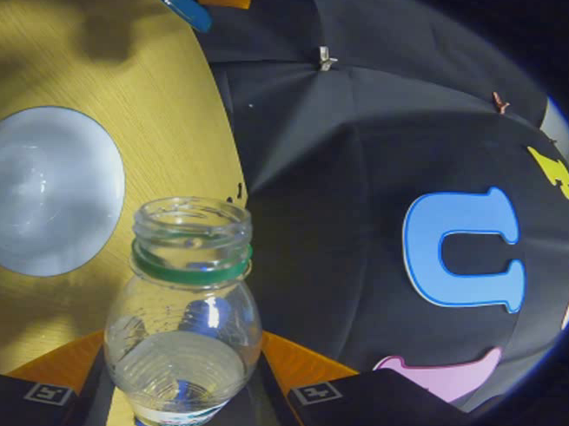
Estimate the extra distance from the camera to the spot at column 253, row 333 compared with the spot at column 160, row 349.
2.2 centimetres
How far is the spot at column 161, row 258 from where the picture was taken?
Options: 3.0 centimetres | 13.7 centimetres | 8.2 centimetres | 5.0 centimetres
8.2 centimetres
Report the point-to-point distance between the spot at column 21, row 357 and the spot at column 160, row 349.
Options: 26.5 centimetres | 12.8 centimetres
12.8 centimetres
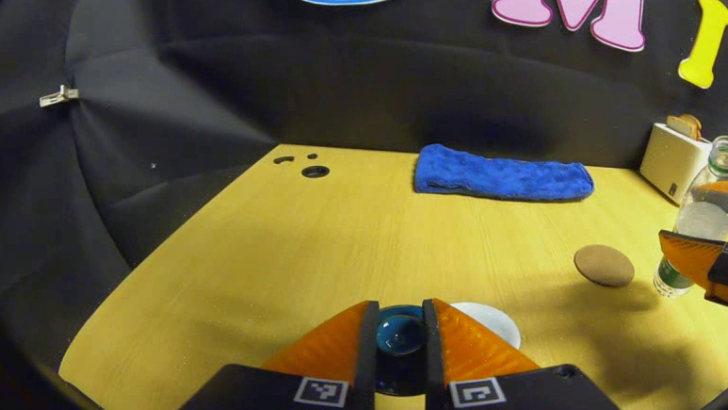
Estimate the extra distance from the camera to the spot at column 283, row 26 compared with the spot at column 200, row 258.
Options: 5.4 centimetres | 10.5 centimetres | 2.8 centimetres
10.5 centimetres
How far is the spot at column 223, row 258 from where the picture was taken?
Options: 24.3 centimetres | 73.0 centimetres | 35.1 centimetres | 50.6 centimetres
35.1 centimetres
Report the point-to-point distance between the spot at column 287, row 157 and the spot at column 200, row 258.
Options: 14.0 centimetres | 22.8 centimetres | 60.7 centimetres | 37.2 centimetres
37.2 centimetres
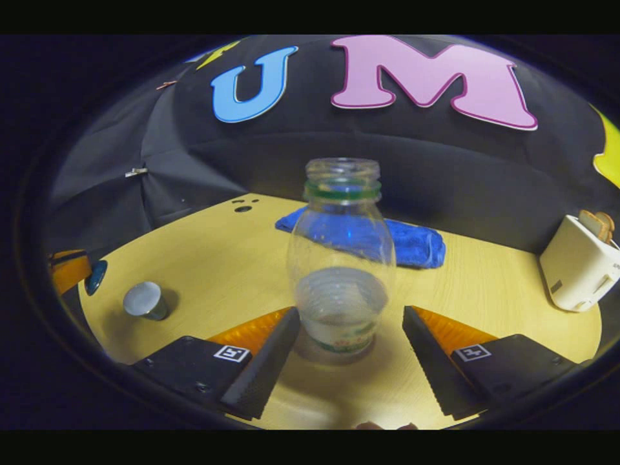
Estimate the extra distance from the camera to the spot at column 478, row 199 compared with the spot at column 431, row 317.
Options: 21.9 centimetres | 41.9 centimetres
21.9 centimetres
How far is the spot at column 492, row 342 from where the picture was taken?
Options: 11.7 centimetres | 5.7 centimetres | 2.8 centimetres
5.7 centimetres
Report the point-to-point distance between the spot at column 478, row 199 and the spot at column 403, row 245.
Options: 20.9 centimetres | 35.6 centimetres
20.9 centimetres
